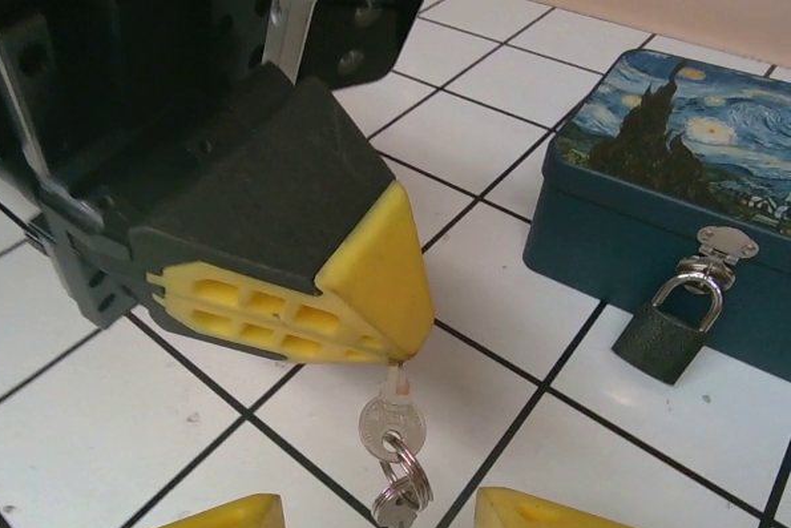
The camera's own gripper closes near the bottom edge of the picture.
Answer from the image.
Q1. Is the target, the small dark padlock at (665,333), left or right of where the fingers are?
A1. right

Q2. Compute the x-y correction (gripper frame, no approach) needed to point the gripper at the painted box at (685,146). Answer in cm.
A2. right 15 centimeters, up 4 centimeters

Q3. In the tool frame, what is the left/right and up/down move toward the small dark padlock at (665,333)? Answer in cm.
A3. right 13 centimeters, down 4 centimeters

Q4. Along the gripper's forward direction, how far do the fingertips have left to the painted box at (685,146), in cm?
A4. approx. 18 centimeters

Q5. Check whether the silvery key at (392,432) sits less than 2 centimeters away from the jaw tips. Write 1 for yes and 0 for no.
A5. 0

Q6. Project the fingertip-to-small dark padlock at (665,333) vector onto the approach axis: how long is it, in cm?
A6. approx. 14 centimeters

